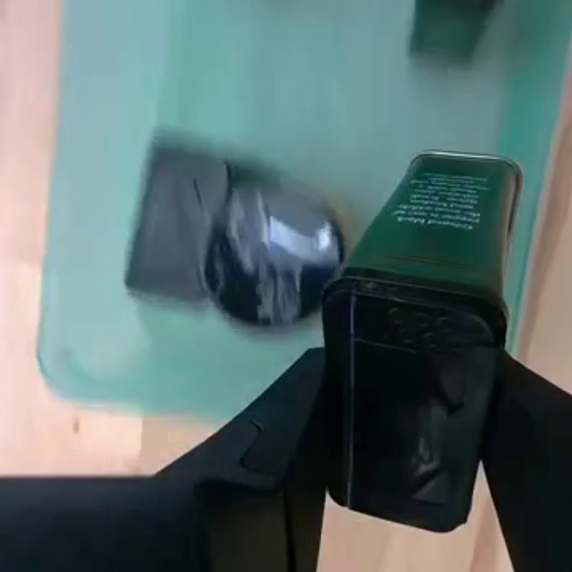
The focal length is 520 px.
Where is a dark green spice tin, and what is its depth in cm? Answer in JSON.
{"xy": [415, 304], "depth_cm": 8.2}
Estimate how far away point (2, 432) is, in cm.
28.2
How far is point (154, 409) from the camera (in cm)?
27.5
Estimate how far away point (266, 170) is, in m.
0.26
